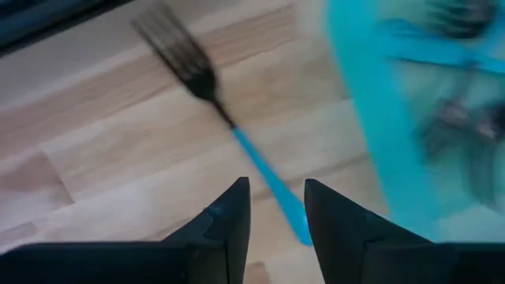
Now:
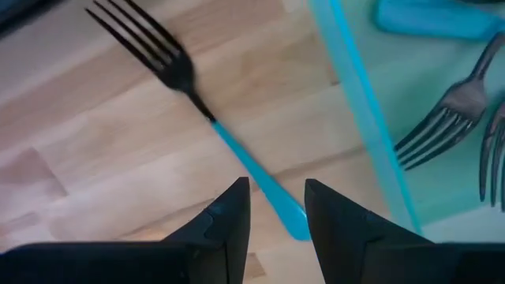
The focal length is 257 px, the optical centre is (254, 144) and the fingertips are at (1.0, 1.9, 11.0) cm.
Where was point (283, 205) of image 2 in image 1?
[294, 211]
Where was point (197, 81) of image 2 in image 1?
[219, 91]
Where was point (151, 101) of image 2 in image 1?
[173, 108]
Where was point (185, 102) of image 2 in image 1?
[207, 110]
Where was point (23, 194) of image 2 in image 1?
[23, 202]
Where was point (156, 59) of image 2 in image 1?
[184, 69]
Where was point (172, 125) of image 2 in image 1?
[192, 132]
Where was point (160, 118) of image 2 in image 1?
[181, 125]
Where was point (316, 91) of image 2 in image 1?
[328, 104]
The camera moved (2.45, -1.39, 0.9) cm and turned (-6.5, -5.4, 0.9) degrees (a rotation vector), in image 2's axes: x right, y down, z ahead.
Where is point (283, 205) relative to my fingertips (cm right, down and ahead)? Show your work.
Match in image 1: (294, 211)
Lens distortion: small
With the camera's turn undone = (294, 211) rotated by (6.5, 5.4, -0.9) degrees = (319, 181)
Parallax in x = 319 - 283 = 36 px
Pixels from centre = 319 - 254 = 65 px
Depth = (focal length × move right - pixels from centre × move ahead) / parallax = (257 × 2.45 - 65 × 0.9) / 36 = (629.65 - 58.5) / 36 = 571.15 / 36 = 15.9 cm
Right of the camera = (x - centre x) × depth / focal length = (283 - 254) × 15.9 / 257 = 1.8 cm
Down from the camera = (y - centre y) × depth / focal length = (205 - 144) × 15.9 / 257 = 3.8 cm
Offset = (right, down, depth) - fingertips = (1.8, 3.8, 15.9) - (1.0, 1.9, 11.0) = (0.8, 1.9, 4.9) cm
Between the fingers? no
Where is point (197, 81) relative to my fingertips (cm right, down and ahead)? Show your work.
Match in image 1: (219, 91)
Lens distortion: small
With the camera's turn undone = (219, 91) rotated by (6.5, 5.4, -0.9) degrees = (242, 61)
Parallax in x = 242 - 197 = 45 px
Pixels from centre = 242 - 254 = -12 px
Depth = (focal length × move right - pixels from centre × move ahead) / parallax = (257 × 2.45 - (-12) × 0.9) / 45 = (629.65 - (-10.8)) / 45 = 640.45 / 45 = 14.2 cm
Right of the camera = (x - centre x) × depth / focal length = (197 - 254) × 14.2 / 257 = -3.1 cm
Down from the camera = (y - centre y) × depth / focal length = (81 - 144) × 14.2 / 257 = -3.5 cm
Offset = (right, down, depth) - fingertips = (-3.1, -3.5, 14.2) - (1.0, 1.9, 11.0) = (-4.1, -5.4, 3.2) cm
Between the fingers? no
